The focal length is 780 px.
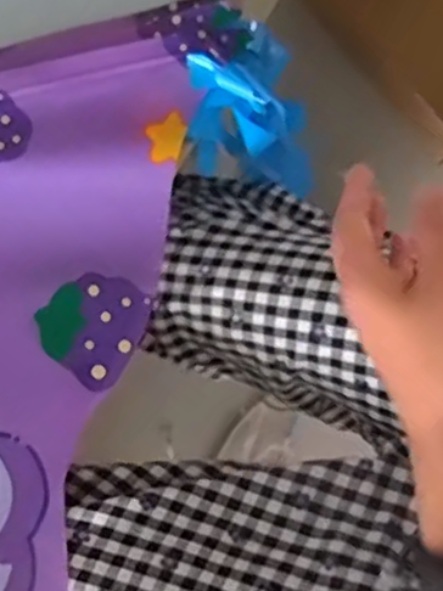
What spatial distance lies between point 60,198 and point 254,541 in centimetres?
24.4

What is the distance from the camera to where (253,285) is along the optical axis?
52.5 cm

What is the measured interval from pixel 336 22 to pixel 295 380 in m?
0.677

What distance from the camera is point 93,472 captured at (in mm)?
510

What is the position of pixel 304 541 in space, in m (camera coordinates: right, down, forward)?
(0.047, 0.144, 0.480)

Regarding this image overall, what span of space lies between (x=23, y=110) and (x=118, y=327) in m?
0.156

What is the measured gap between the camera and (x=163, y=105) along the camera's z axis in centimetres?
51.6

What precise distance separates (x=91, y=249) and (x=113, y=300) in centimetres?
3.6

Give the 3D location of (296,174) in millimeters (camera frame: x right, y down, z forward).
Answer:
(66, -111, 723)

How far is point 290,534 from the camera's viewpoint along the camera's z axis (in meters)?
0.483

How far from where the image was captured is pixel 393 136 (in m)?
1.066

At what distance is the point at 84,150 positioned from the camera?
0.506 meters

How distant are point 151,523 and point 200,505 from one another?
1.26 inches

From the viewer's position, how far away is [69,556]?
0.478 metres

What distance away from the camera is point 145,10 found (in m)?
0.552

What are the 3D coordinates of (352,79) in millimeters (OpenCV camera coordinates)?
(172, -291, 1069)

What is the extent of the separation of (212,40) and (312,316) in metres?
0.196

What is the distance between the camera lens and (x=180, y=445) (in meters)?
0.949
